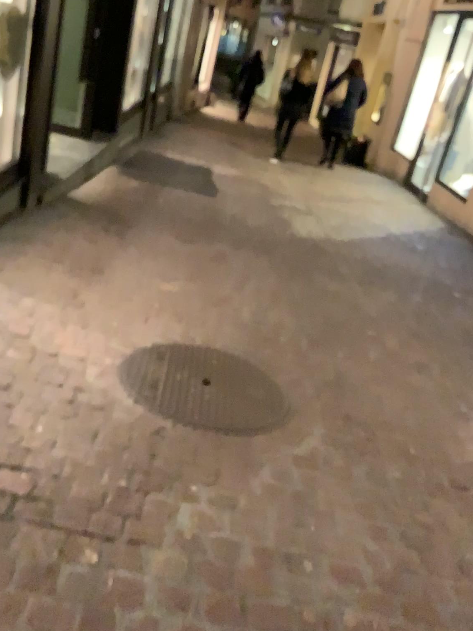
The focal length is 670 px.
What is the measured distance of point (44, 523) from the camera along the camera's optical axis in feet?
5.74

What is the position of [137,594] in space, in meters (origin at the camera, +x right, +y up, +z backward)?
(-0.23, -0.65, -1.60)

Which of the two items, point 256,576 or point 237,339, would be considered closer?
point 256,576

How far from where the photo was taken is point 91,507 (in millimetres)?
1851

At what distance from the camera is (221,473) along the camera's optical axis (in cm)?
216

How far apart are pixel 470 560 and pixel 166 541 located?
0.93m

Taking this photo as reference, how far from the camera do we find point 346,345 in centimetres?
352

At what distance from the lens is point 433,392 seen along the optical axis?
126 inches

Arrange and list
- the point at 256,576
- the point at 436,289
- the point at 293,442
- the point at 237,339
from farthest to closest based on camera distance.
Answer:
the point at 436,289, the point at 237,339, the point at 293,442, the point at 256,576

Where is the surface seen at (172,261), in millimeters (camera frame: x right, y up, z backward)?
(-402, 336, -4173)

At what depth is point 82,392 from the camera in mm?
2420

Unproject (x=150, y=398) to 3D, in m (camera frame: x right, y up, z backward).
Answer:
(-0.32, -0.31, -2.51)

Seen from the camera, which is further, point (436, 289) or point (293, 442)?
point (436, 289)

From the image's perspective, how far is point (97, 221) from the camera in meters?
4.57

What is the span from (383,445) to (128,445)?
100 cm

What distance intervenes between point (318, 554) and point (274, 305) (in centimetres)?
209

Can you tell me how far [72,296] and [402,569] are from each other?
2.00 metres

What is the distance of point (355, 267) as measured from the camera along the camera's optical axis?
498cm

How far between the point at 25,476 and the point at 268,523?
70cm

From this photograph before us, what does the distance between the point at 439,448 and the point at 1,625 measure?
1.80 metres

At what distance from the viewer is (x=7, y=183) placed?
4.05 meters

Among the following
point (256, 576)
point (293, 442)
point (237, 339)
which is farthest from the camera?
point (237, 339)
